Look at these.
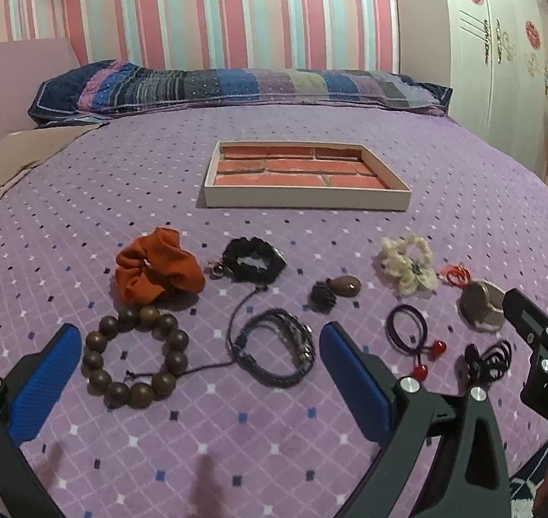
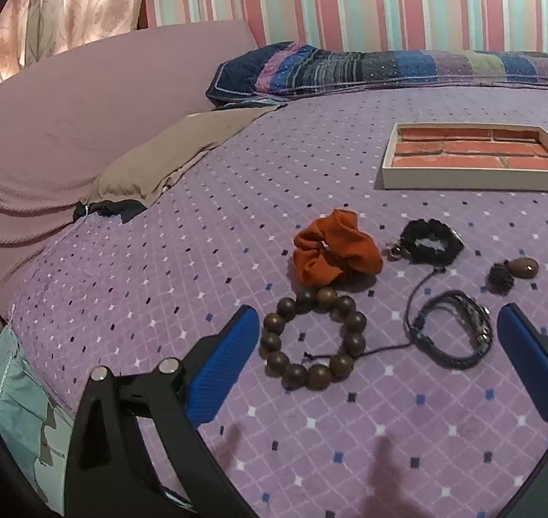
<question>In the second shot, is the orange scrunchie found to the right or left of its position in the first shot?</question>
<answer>right</answer>
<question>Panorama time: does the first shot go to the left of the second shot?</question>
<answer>no</answer>
